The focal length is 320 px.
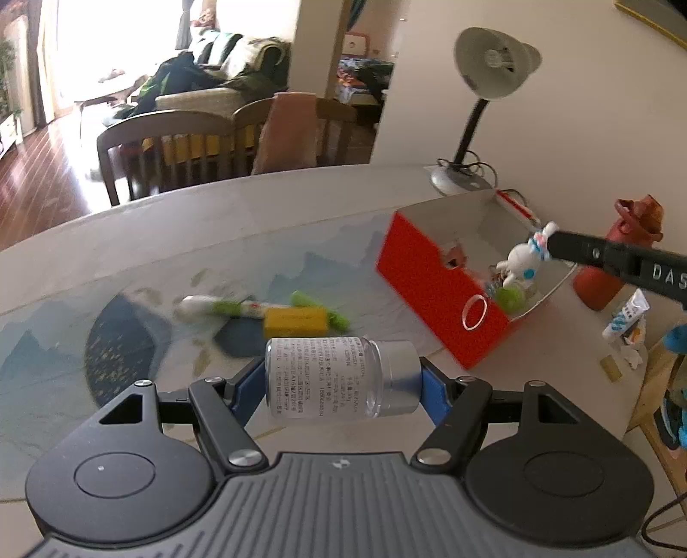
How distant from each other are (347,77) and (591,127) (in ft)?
10.381

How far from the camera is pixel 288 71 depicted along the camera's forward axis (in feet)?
5.641

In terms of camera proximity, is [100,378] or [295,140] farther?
[295,140]

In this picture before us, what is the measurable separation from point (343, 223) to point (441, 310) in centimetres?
24.0

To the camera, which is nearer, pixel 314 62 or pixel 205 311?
pixel 205 311

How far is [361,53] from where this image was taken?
13.844 feet

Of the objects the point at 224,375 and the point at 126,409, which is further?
the point at 224,375

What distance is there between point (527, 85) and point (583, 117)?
18.5 centimetres

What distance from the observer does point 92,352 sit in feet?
0.990

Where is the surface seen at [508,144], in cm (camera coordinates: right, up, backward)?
(48.4, 40.9, -77.3)

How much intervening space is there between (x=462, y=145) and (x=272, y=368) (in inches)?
29.56

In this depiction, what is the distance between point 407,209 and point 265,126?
30.02 inches

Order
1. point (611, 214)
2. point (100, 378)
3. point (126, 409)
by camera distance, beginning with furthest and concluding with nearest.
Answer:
point (611, 214) > point (100, 378) > point (126, 409)

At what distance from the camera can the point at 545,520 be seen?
36mm

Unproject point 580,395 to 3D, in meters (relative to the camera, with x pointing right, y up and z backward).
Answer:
(0.377, -0.172, -0.380)

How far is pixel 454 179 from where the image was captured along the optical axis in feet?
2.282

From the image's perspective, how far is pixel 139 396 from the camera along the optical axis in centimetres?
8.1

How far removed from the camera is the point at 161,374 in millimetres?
311

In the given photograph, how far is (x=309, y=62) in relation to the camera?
1.720 meters

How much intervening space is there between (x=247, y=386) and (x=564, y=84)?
0.929 metres

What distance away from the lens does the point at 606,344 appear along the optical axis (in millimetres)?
463

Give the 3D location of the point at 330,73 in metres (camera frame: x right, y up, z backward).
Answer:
(-0.064, 1.453, -1.855)

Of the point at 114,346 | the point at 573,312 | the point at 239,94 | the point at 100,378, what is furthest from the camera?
the point at 239,94
